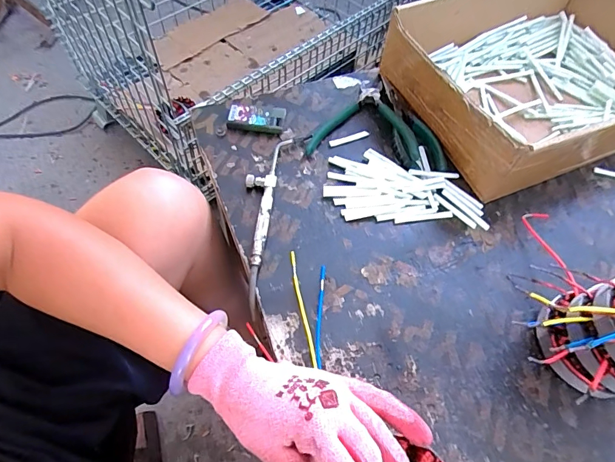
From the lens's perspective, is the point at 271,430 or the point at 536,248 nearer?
the point at 271,430

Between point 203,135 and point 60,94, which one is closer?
point 203,135

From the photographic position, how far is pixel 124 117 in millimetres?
1094

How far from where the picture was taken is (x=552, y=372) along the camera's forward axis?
0.367 metres

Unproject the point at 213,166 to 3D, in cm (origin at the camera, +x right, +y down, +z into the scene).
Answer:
(-10.5, -7.2, 44.9)

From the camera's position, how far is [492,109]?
1.657 feet

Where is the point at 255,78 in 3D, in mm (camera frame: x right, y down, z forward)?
(-111, -324, 849)

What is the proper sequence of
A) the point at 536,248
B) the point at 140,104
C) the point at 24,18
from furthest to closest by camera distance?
1. the point at 24,18
2. the point at 140,104
3. the point at 536,248

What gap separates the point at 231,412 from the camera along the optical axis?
0.929 ft

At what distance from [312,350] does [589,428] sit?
23.6 centimetres

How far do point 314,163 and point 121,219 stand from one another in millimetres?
214

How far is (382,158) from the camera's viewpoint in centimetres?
46.4

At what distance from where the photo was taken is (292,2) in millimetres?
1444

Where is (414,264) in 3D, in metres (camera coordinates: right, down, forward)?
(0.107, 0.033, 0.409)

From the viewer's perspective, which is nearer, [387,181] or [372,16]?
[387,181]

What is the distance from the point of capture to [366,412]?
0.287m

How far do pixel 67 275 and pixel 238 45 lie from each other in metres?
1.212

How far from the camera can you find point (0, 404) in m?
0.327

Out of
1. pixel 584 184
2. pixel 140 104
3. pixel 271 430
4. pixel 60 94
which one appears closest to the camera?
pixel 271 430

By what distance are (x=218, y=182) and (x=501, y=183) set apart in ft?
0.981

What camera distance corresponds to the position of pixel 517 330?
383 millimetres

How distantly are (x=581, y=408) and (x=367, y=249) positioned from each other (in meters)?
0.223

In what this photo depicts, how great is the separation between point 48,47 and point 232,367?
5.615 feet
